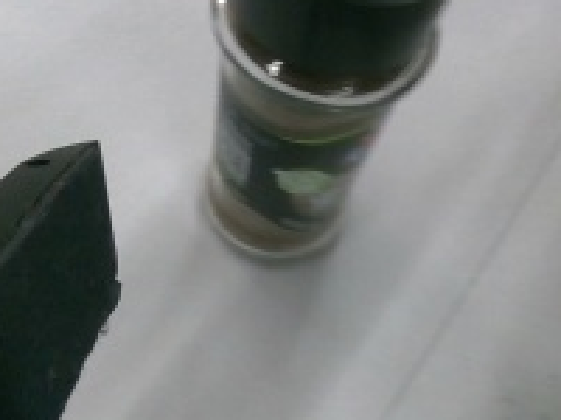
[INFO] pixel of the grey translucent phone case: not in this picture
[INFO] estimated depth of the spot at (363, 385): 16.1 centimeters
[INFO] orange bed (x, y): orange bed not found
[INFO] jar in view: Y
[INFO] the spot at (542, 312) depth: 17.8 centimeters
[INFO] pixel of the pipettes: not in view
